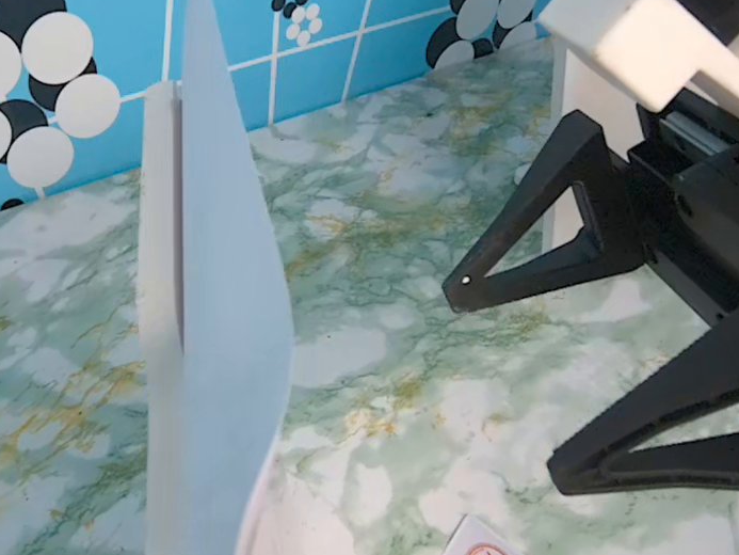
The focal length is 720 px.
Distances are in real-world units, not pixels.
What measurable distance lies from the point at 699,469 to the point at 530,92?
616mm

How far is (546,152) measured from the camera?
0.938 ft

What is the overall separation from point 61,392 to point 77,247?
0.433 ft

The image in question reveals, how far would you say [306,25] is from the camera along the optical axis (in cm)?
64.6

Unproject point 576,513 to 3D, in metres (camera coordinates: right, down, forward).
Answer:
(0.118, 0.134, 0.484)

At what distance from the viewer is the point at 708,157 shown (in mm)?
259

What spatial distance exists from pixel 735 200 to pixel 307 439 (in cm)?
31.1

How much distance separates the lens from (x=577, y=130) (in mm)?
279

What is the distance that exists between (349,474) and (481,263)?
225 millimetres

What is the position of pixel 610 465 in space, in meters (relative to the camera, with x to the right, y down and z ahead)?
(0.066, 0.050, 0.231)

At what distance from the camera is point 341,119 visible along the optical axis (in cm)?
71.7

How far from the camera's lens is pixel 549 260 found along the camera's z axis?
0.996 feet

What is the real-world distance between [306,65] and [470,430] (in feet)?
1.160

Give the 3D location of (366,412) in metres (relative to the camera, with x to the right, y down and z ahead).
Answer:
(-0.006, 0.085, 0.502)

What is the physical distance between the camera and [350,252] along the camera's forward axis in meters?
0.598

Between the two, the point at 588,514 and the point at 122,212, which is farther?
the point at 122,212

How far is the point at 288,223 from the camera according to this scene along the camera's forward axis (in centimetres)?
60.7

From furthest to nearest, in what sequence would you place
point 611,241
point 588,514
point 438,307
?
1. point 438,307
2. point 588,514
3. point 611,241

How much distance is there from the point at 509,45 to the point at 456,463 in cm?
51.3

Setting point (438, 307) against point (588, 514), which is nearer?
point (588, 514)

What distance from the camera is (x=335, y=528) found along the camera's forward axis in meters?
0.444

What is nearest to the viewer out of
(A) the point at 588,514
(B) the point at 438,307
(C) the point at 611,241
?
(C) the point at 611,241
